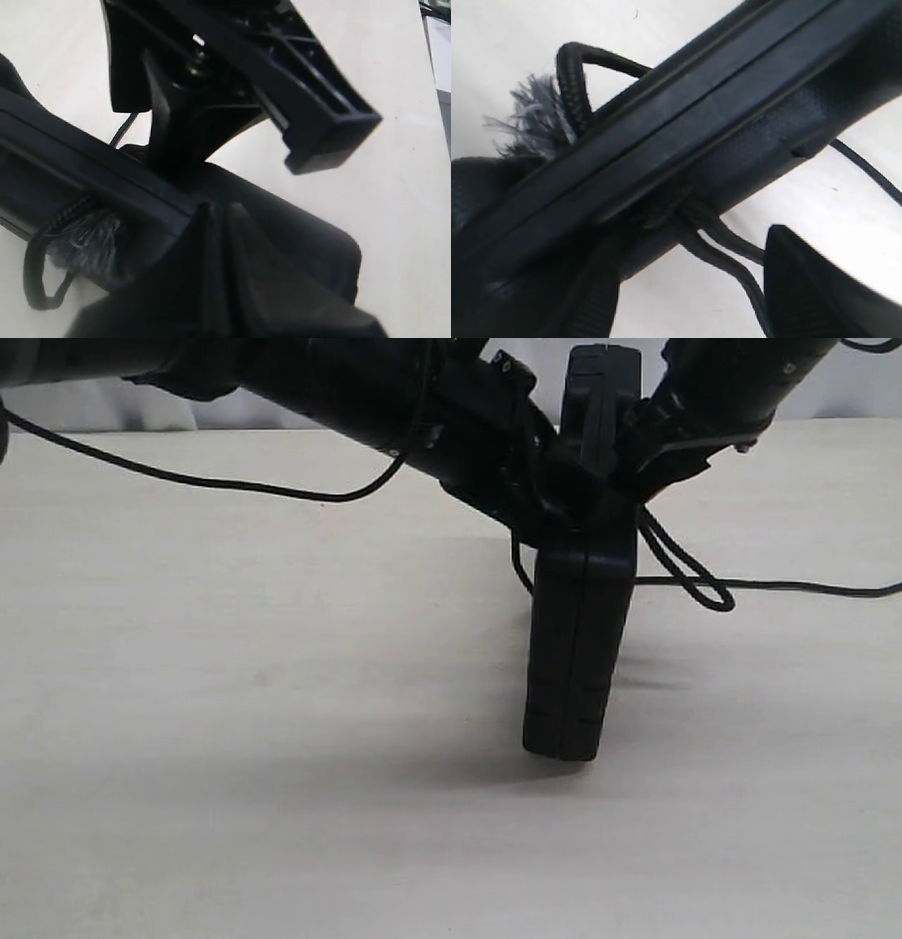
the case at column 745, row 105 camera depth:
8.1 cm
distance from camera to the spot at pixel column 619, row 239:
11.4 cm
the spot at pixel column 743, row 96-the spot at pixel column 647, row 62 closer to camera:
the spot at pixel column 743, row 96
